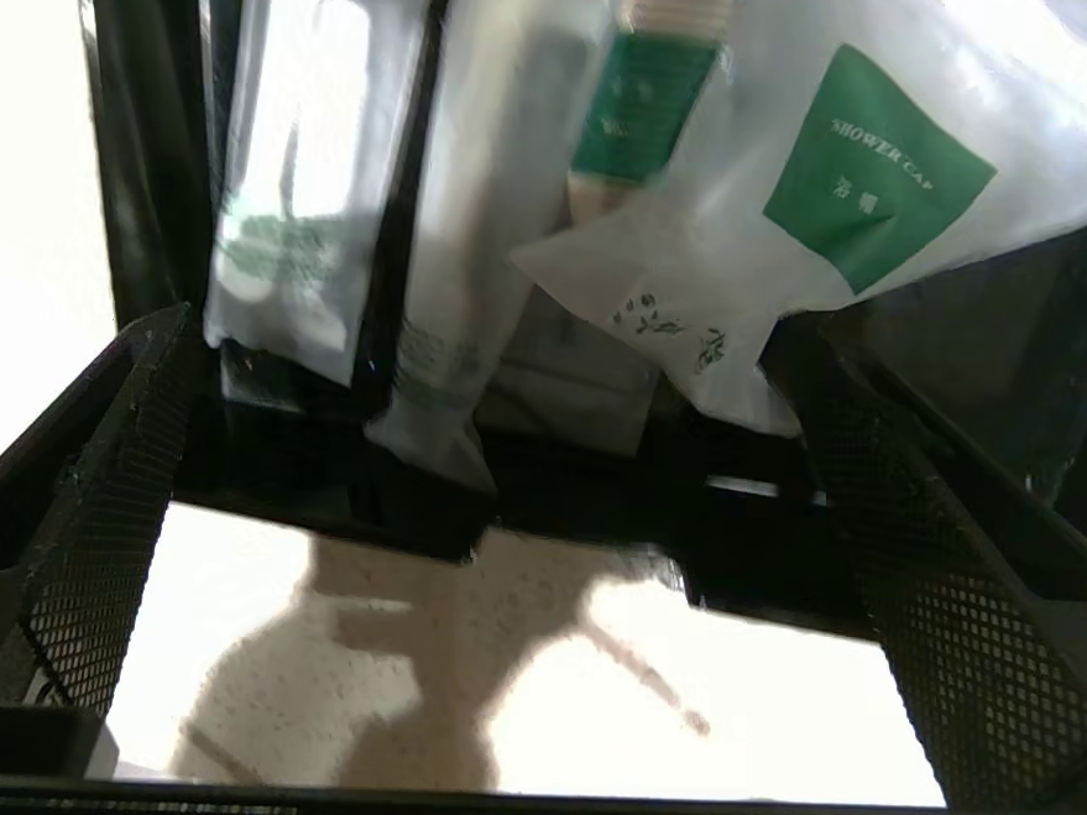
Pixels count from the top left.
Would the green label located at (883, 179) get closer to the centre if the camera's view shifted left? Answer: No.
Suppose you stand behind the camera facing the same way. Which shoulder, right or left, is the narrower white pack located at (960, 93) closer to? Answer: Right.
